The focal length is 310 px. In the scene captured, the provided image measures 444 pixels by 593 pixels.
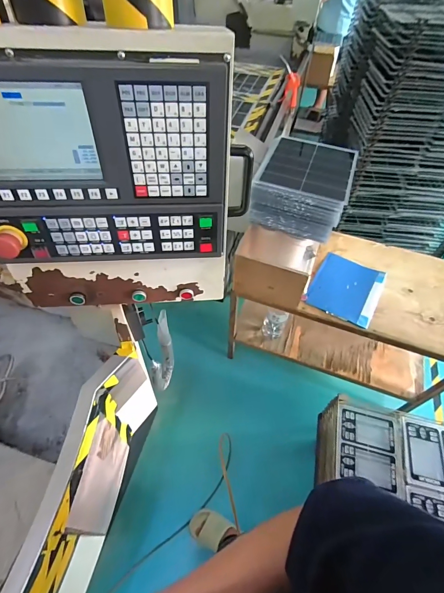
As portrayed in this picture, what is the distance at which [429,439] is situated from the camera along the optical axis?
109.6 centimetres

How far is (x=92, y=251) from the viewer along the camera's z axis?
0.537m

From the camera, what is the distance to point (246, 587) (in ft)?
1.098

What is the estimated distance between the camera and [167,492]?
138.7cm

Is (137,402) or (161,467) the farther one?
(161,467)

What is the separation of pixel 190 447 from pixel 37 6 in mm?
1507

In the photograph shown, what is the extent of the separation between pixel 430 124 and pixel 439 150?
14.4 cm

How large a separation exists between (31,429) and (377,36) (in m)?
2.062

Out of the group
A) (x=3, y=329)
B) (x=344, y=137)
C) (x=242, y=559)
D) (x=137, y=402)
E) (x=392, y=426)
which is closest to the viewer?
(x=242, y=559)

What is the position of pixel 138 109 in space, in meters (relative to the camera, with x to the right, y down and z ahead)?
(-0.107, -0.240, 0.399)

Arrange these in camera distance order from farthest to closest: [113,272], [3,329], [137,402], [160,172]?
[3,329] → [137,402] → [113,272] → [160,172]

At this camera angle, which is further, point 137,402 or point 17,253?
point 137,402

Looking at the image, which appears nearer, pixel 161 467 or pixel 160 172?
pixel 160 172

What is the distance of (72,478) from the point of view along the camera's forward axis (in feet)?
1.690

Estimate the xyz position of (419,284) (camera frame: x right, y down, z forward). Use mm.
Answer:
(808, -49, 1270)

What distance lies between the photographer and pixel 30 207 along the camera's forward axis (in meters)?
0.476

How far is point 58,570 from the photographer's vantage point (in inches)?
20.05

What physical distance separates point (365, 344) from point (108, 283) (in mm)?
1238

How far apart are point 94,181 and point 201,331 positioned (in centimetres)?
113.9

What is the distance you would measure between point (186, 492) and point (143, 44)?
1574mm

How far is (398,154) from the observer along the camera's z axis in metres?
1.511

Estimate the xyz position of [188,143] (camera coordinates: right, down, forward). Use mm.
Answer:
(-47, -213, 433)

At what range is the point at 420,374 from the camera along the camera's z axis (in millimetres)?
1362
